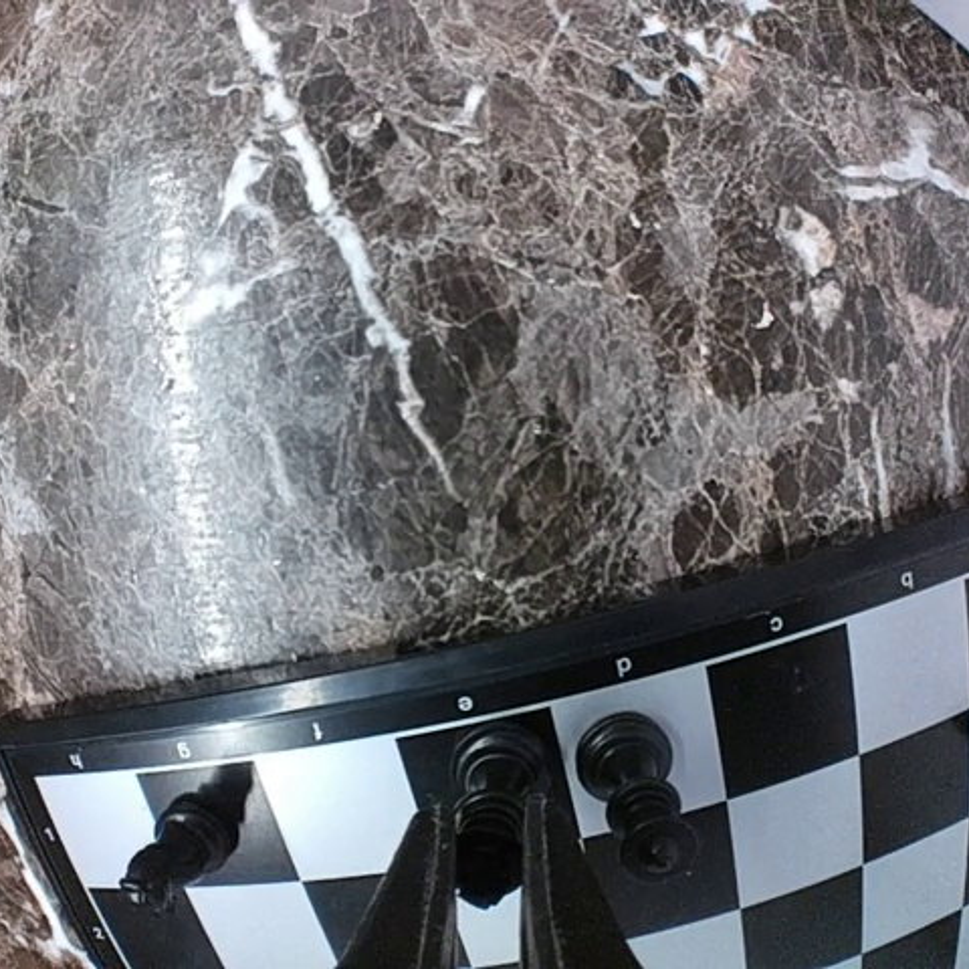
<question>Check whether the end effector's approach axis comes within 5 centimetres of the tiny black plastic chessman seen at <622, 751>. Return a boolean.</question>
<answer>True</answer>
<question>Robot, how far forward along the gripper's pointing direction is the board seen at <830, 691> from your fingertips, in cm? Number only.</question>
<answer>3.5</answer>
<question>How far is the tiny black plastic chessman seen at <622, 751> in front of your fingers, counting only the gripper's forward direction, in cm? Number only.</question>
<answer>2.4</answer>
<question>How far apart sideways are the gripper tips and the board, and in what direction, in cm? Number only. Count right as positive.</question>
<answer>+7.1</answer>
